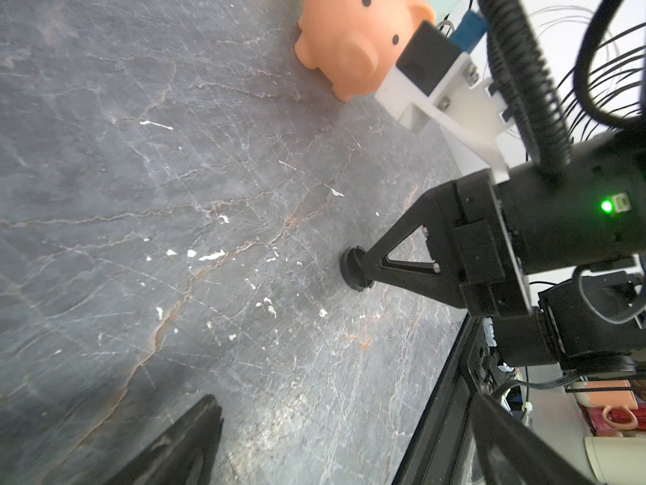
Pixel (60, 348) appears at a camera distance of 10.5 cm.
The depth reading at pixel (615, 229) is 10.5 cm.
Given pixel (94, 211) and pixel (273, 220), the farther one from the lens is pixel (273, 220).
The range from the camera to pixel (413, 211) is 15.9 cm.
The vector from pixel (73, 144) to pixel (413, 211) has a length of 16.8 cm.
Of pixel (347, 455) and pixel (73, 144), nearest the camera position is pixel (73, 144).
